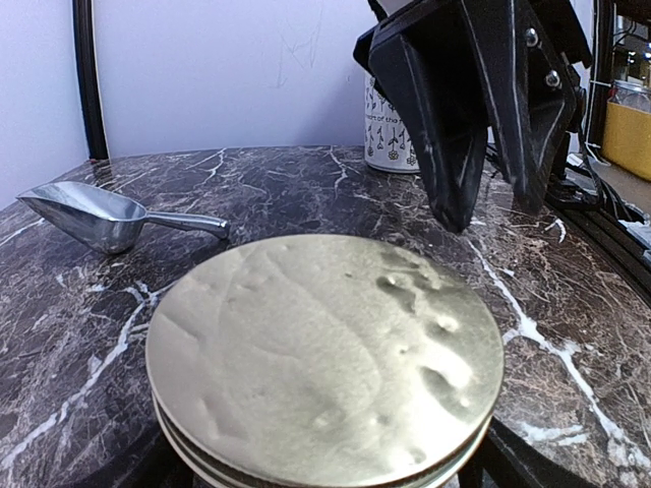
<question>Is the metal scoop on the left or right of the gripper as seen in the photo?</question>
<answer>Left.</answer>
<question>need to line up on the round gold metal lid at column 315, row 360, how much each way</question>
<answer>0.3 centimetres left; 3.8 centimetres up.</answer>
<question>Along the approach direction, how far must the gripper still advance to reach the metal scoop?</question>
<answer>Around 13.6 centimetres.</answer>
